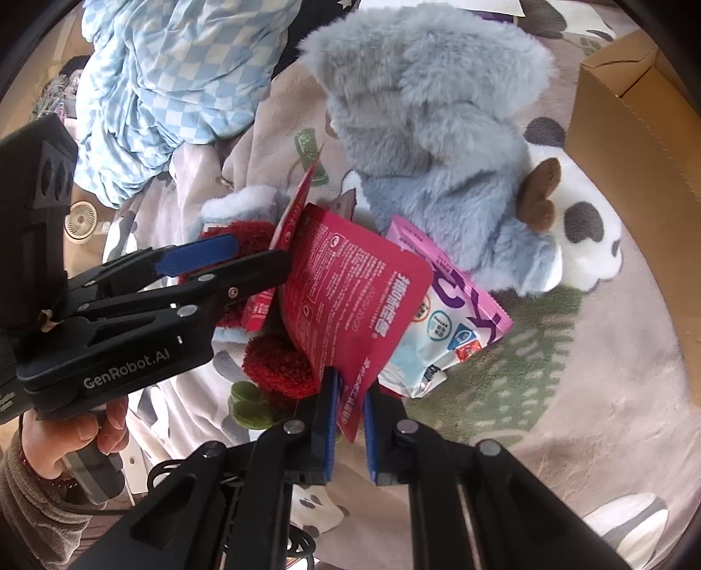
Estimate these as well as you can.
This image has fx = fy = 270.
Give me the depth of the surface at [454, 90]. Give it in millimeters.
68

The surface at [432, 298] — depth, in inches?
5.3

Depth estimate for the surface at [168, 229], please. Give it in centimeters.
39.9

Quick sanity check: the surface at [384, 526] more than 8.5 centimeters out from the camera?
Yes.

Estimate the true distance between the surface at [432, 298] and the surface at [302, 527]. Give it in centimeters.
35.0

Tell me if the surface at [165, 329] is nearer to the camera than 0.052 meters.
No.

